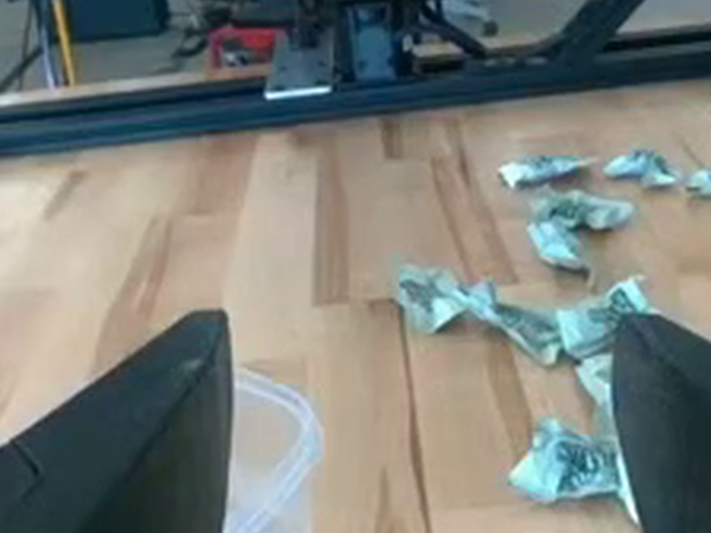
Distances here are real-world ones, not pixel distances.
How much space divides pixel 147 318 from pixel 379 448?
0.143m

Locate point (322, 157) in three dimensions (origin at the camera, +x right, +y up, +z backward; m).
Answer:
(-0.020, 0.065, -0.603)

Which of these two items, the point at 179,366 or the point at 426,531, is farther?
the point at 426,531

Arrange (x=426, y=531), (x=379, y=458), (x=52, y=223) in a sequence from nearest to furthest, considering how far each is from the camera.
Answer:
(x=426, y=531), (x=379, y=458), (x=52, y=223)

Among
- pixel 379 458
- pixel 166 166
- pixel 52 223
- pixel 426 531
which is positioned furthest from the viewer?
pixel 166 166

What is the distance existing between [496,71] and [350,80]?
100 mm

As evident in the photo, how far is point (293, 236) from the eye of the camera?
524mm

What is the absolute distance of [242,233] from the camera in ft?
1.746

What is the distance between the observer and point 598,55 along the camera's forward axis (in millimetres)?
676

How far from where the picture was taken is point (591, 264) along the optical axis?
0.474 m

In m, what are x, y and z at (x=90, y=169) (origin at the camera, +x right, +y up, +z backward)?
(-0.161, 0.059, -0.618)

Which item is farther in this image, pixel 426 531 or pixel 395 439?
pixel 395 439

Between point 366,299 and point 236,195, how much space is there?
0.138m

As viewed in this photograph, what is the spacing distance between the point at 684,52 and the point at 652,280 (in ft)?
0.885

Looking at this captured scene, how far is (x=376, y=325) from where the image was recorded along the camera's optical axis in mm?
445

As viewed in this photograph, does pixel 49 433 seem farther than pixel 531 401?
No

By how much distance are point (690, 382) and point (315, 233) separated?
1.441 feet

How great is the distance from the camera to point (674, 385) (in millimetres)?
92

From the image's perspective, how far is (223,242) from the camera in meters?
0.524

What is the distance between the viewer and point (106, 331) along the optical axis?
460 mm

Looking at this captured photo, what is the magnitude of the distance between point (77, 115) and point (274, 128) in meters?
0.146

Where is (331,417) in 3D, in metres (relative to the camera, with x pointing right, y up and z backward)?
(-0.009, -0.056, -0.393)

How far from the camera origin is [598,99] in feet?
2.113
